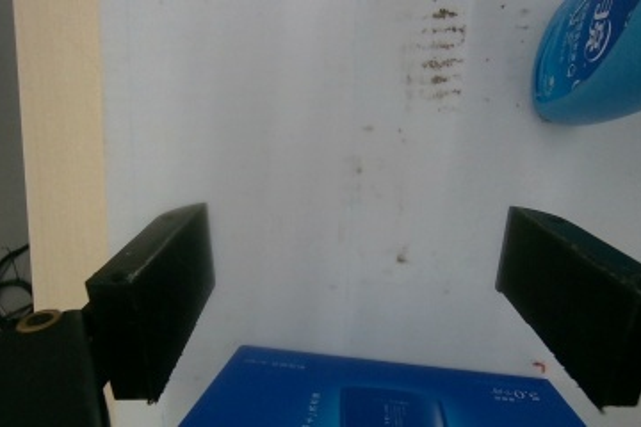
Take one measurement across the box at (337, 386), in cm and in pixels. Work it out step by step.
Physical size ≈ 24.8 cm
Edges: (210, 386), (551, 386)
Size in the image = 551 - 210 = 341 px
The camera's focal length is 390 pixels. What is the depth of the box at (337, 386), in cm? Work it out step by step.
Depth = focal length × physical size / size in the image = 390 × 24.8 / 341 = 28.4 cm
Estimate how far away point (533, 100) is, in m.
0.27
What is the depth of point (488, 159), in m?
0.28
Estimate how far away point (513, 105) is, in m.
0.28
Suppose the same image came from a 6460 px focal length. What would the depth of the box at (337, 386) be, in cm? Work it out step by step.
Depth = focal length × physical size / size in the image = 6460 × 24.8 / 341 = 469.8 cm
